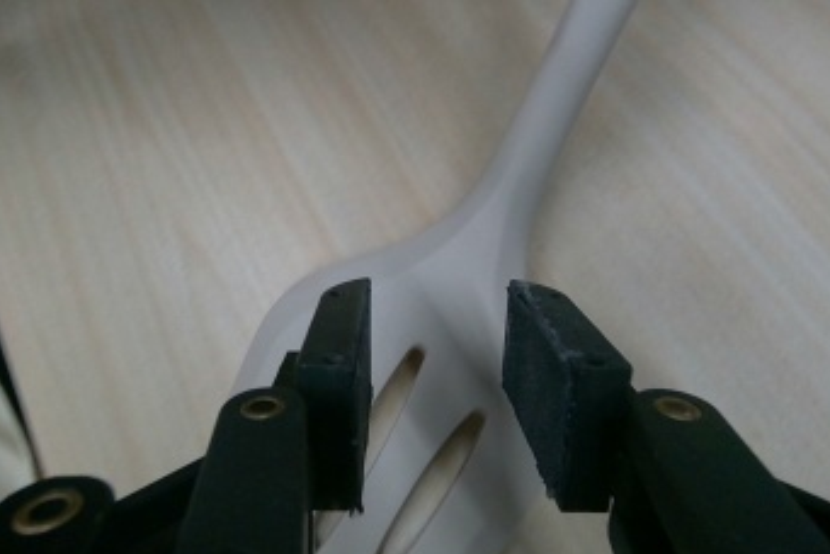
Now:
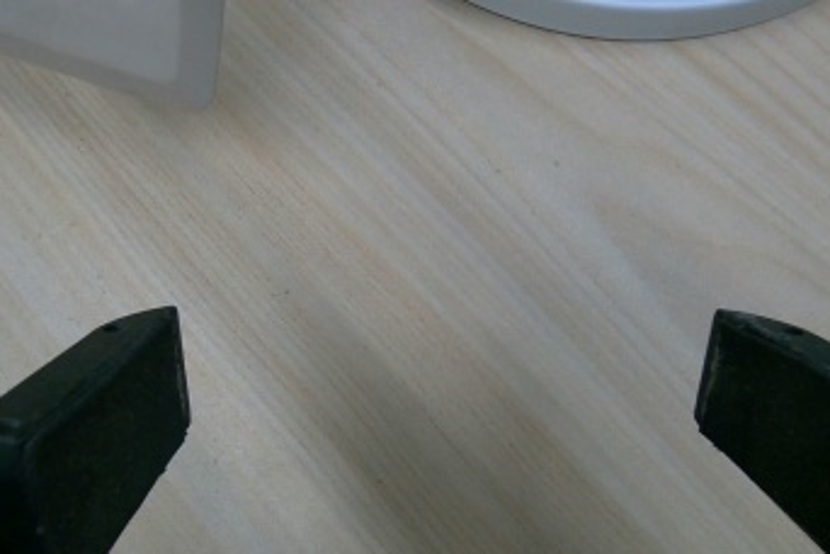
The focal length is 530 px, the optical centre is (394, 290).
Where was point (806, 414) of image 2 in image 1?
on the gripper
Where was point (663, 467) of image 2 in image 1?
out of view
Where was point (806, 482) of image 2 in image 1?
on the gripper
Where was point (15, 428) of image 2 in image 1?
on the gripper
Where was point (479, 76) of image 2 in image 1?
out of view
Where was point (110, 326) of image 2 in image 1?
on the gripper
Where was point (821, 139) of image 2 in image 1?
out of view
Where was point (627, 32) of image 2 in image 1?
out of view
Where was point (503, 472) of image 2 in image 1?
out of view
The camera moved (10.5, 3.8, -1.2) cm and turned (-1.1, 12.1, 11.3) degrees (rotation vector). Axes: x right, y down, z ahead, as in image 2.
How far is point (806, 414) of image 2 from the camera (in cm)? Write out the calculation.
Match in image 1: it moves with the camera, so can't triangulate
Depth: about 7.1 cm
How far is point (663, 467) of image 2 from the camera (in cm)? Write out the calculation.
Match in image 1: out of view, so can't triangulate
Depth: about 13.1 cm
